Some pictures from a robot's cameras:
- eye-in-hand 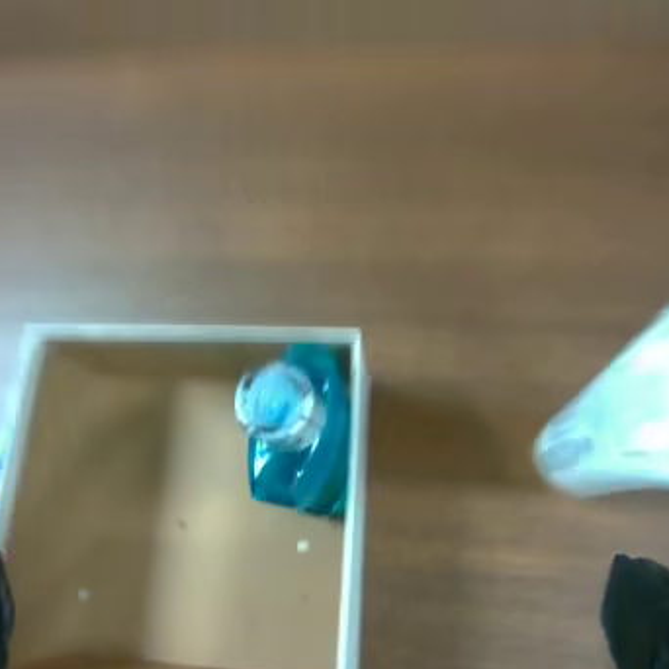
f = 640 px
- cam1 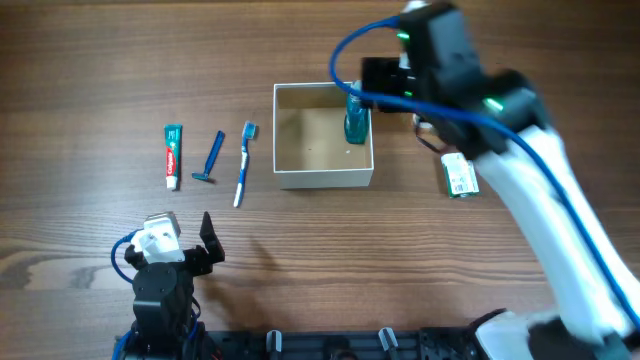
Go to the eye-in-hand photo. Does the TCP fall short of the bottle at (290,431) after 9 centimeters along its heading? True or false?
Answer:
True
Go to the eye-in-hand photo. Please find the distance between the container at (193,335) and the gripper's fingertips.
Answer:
26.2 centimeters
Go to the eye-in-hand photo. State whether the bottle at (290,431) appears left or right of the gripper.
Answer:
Left
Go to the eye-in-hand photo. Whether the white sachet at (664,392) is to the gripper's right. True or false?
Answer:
True
